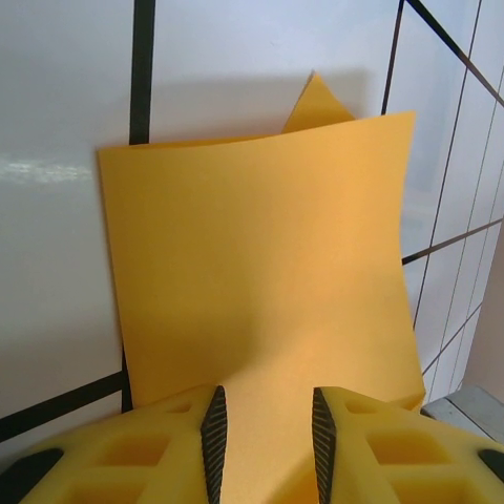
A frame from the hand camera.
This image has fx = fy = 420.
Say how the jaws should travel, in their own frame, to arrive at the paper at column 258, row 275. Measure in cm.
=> left: 0.2 / up: 2.6 / forward: 1.3
